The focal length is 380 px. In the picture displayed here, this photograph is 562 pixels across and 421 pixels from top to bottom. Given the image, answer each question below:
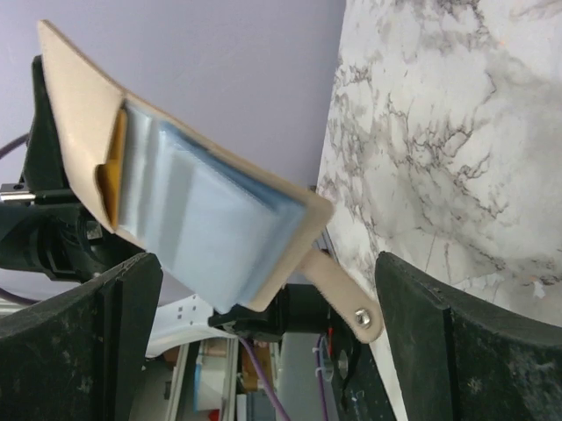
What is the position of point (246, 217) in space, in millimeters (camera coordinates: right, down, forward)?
(-15, 3, 160)

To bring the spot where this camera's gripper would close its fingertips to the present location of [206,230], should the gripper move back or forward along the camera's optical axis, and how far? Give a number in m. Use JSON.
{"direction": "forward", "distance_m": 0.025}

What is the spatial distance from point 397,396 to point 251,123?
49.4cm

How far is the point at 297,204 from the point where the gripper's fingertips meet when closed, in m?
0.026

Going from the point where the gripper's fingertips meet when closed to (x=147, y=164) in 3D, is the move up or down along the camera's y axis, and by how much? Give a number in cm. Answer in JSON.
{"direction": "up", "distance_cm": 4.0}

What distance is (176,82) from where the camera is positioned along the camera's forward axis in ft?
2.055

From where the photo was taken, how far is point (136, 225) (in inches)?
7.73

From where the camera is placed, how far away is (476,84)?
0.223m

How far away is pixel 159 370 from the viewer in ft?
8.578

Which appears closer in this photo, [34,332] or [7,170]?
[34,332]

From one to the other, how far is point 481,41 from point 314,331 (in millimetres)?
364

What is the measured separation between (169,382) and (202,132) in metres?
2.347

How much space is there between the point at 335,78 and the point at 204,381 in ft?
7.702

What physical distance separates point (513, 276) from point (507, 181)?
1.87 inches

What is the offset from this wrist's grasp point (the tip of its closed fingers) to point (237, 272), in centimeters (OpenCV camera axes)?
(-1.5, 1.0, 3.2)

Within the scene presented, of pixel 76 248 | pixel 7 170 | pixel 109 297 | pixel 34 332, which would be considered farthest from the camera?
pixel 7 170

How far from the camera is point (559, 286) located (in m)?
0.156

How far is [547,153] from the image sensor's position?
167 millimetres

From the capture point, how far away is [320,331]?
47.5 centimetres

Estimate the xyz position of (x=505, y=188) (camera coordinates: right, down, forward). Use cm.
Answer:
(11.4, -1.1, 19.3)

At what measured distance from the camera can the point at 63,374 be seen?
0.272 ft

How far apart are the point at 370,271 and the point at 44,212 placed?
29.7 cm

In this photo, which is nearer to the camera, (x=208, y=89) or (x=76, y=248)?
(x=76, y=248)

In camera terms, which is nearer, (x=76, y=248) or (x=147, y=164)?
(x=147, y=164)

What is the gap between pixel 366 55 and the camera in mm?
433

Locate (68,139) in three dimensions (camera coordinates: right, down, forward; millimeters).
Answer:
(-107, -36, 190)

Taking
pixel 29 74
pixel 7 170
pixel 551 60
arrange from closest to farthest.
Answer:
pixel 551 60 → pixel 29 74 → pixel 7 170
